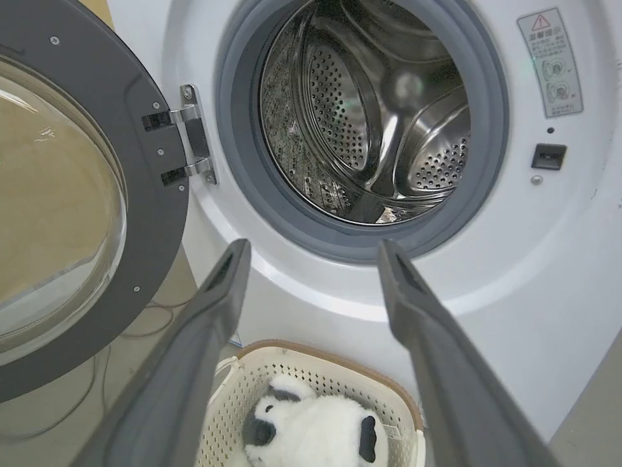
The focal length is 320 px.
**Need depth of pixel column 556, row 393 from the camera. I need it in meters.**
The distance from the camera to pixel column 556, row 393 is 0.363 meters.

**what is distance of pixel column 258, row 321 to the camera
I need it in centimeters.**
Pixel column 258, row 321 has a depth from the camera of 58.8 centimeters.

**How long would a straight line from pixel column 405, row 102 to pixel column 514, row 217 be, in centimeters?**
The 3D distance between pixel column 405, row 102 and pixel column 514, row 217 comes to 42.8 centimeters.

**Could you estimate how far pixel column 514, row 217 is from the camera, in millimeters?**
In camera coordinates, pixel column 514, row 217 has a depth of 307 millimeters.

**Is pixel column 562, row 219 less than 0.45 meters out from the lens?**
Yes.

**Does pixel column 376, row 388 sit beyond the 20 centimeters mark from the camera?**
Yes.

